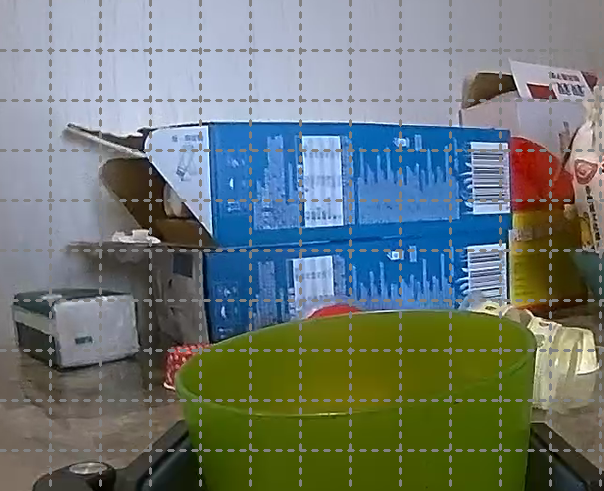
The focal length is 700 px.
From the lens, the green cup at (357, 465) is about 109 mm away.
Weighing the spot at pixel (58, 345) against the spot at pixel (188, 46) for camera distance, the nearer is the spot at pixel (58, 345).
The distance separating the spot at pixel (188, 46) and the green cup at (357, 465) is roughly 768 mm.
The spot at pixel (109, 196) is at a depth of 778 mm.
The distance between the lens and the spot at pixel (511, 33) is 1022 mm.
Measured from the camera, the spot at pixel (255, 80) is 851 mm away.
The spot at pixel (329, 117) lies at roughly 894 mm from the camera.
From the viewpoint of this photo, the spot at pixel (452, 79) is 976 mm away.
